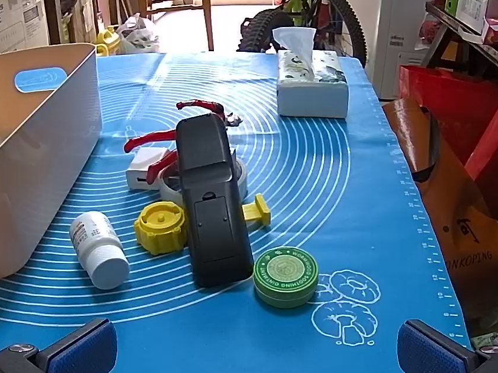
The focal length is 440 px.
**i need the depth for the green container at (x=283, y=272)
Roughly is fine.**
13 inches.

**Quick check: width of the green container at (x=283, y=272)? Roughly is fine.**
2 inches.

**What distance separates the bicycle from the camera? Roughly is fine.**
41 inches.

